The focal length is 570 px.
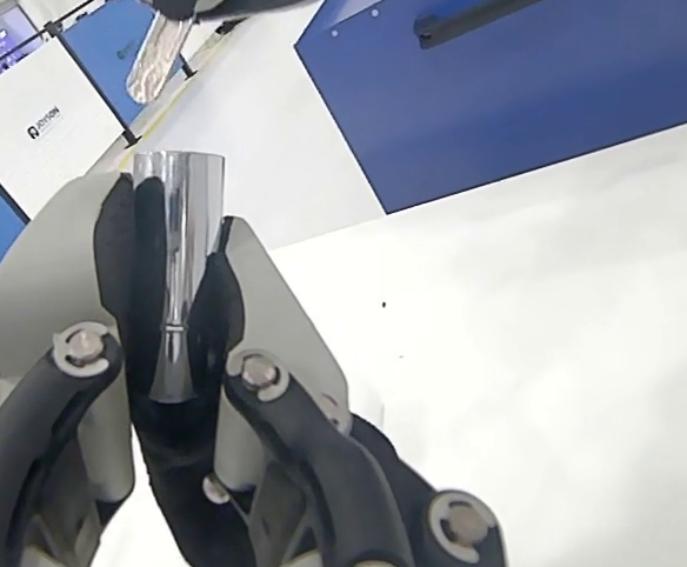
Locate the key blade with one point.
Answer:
(160, 55)

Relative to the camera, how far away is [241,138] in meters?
3.15

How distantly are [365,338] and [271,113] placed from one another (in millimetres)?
2849

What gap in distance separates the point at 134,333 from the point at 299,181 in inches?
90.88

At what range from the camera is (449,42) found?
0.63 metres

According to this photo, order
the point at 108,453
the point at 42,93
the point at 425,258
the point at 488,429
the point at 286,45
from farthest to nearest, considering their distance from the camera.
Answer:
1. the point at 286,45
2. the point at 42,93
3. the point at 425,258
4. the point at 488,429
5. the point at 108,453

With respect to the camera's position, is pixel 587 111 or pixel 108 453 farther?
pixel 587 111

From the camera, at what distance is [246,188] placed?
2.57 m

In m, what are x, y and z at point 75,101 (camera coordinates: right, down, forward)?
(-1.995, -1.391, 3.896)

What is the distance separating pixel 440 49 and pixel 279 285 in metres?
0.60

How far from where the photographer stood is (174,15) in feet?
0.34

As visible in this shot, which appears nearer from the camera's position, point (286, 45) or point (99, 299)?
point (99, 299)

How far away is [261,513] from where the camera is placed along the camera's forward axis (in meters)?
0.09

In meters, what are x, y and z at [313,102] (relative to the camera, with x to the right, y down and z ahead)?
(-0.142, -0.958, 3.012)

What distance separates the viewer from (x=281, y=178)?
246.1cm

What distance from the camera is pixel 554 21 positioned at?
23.79 inches

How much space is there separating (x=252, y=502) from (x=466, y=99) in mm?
646

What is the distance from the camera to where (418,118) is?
0.69 meters
